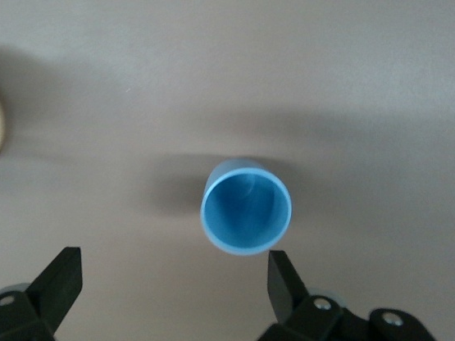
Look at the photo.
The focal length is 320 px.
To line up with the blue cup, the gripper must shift right.
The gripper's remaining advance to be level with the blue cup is 0.210 m.
